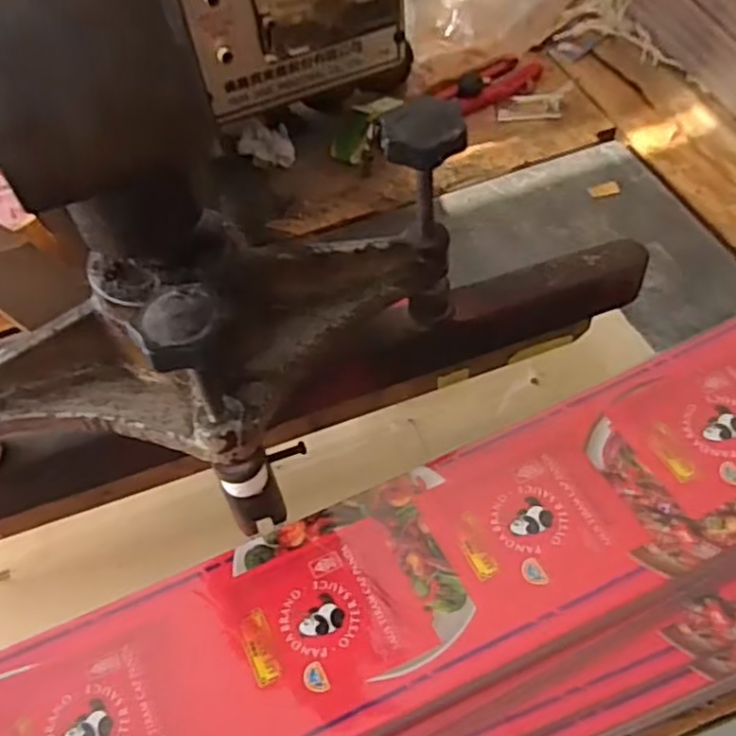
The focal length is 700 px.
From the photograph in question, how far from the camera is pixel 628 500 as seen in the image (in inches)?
12.58

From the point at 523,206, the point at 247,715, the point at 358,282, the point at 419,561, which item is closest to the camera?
the point at 247,715

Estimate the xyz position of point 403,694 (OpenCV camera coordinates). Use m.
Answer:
(0.015, 0.138, 0.268)

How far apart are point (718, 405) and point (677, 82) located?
40.5 cm

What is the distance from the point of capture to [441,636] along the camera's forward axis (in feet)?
0.923

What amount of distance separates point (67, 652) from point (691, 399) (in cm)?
31.8

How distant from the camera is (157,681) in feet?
0.908

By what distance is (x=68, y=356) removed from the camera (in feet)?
1.038

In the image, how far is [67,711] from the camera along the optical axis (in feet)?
0.884

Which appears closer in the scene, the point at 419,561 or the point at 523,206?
the point at 419,561

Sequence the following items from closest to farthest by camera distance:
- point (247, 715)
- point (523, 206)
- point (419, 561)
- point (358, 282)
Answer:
point (247, 715)
point (419, 561)
point (358, 282)
point (523, 206)

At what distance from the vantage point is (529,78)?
695 millimetres

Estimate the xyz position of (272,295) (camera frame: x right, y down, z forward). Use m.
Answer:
(-0.043, -0.026, 0.331)

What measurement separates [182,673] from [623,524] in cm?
20.9

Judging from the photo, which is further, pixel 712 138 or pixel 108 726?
pixel 712 138

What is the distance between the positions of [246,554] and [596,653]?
0.163 meters

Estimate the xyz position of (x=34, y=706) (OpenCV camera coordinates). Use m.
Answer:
(-0.143, 0.145, 0.272)

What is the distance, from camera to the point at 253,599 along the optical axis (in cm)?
29.9

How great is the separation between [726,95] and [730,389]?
0.365 meters

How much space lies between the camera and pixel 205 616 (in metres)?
0.295

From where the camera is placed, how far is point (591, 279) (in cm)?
40.9

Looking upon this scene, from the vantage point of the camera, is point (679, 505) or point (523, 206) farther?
point (523, 206)

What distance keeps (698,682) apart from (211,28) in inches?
19.24
